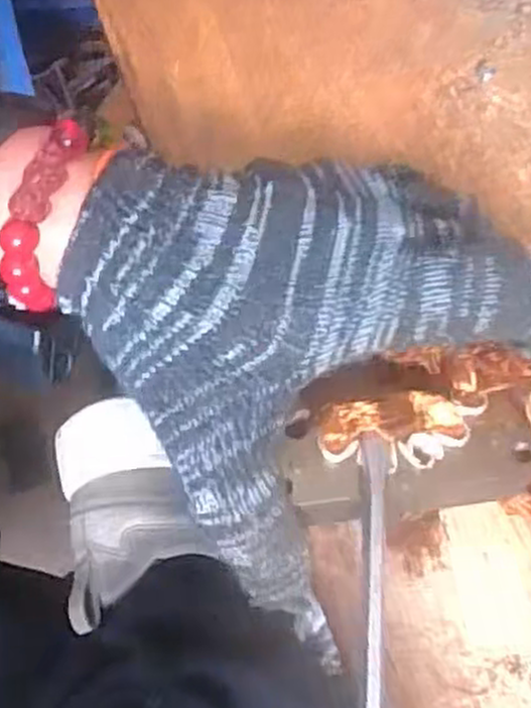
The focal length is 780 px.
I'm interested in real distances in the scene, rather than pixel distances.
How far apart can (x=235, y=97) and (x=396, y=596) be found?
194 millimetres

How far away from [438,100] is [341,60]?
0.04 meters

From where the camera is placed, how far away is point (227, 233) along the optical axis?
22.5cm

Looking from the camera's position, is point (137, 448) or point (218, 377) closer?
point (218, 377)

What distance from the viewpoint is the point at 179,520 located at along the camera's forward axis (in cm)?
39.7

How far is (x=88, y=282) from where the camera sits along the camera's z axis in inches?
8.87

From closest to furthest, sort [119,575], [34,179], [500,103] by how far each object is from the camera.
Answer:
[34,179]
[500,103]
[119,575]

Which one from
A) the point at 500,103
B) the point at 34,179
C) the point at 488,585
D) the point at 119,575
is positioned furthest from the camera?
the point at 119,575

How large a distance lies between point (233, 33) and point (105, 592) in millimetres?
268

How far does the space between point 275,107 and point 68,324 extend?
123 mm

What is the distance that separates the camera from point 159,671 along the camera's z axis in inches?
14.50

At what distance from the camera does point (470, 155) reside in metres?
0.33

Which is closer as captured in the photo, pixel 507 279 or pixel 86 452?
pixel 507 279

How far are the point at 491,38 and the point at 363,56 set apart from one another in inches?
2.27

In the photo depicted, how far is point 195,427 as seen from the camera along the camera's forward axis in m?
0.22

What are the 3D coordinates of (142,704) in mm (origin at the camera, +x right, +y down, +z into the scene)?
(-57, 153, 362)

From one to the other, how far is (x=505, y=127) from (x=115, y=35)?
6.52 inches

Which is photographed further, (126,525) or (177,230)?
(126,525)

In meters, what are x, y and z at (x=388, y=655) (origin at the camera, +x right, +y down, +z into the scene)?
(0.035, 0.092, 0.266)

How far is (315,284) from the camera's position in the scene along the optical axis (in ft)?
0.72

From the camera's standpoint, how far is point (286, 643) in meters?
0.38

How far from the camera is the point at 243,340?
0.713ft

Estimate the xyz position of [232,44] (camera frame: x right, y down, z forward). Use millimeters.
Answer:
(-14, -132, 321)
